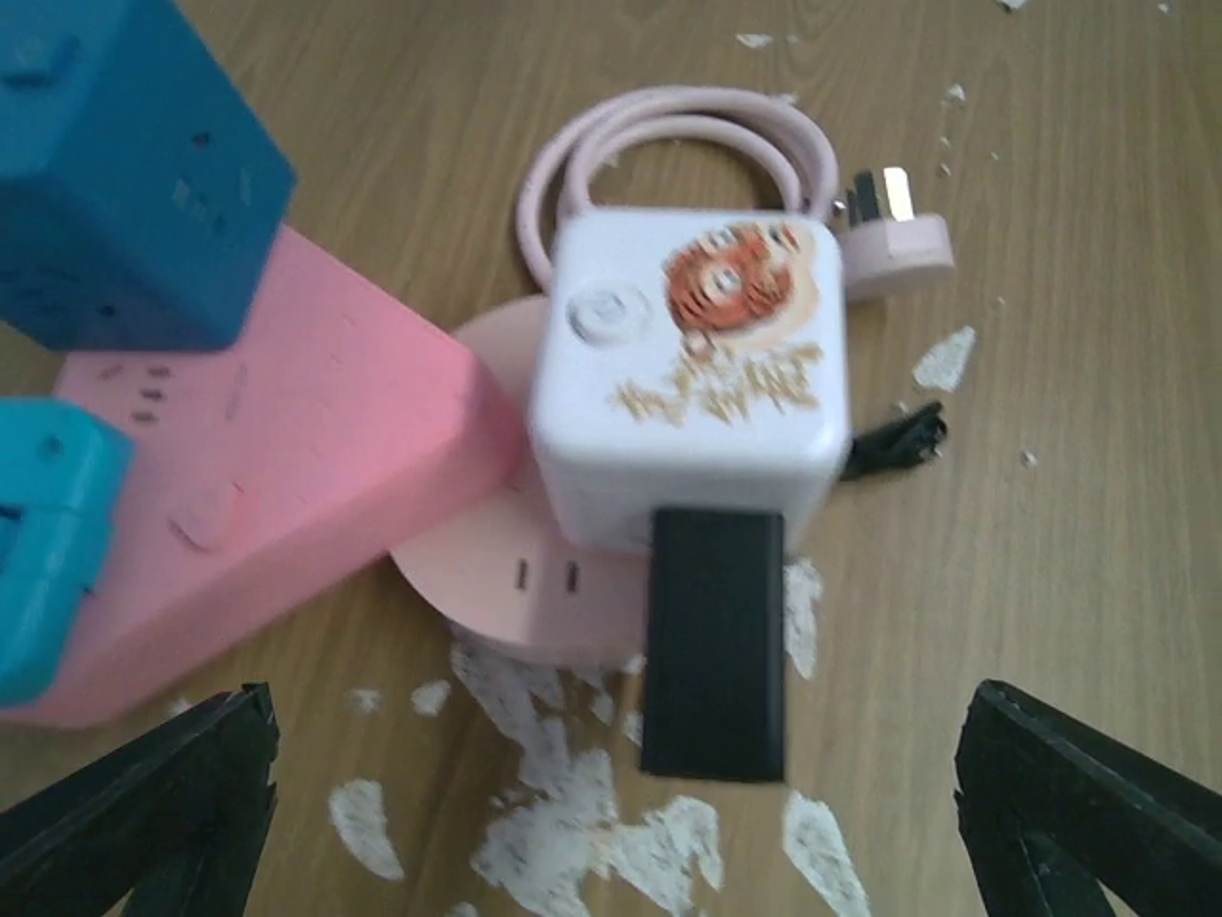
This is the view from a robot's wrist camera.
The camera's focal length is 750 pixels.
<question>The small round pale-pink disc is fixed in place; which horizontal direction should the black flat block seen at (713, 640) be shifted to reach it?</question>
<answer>Left</answer>
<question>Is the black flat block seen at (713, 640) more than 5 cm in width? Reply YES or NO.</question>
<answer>NO</answer>
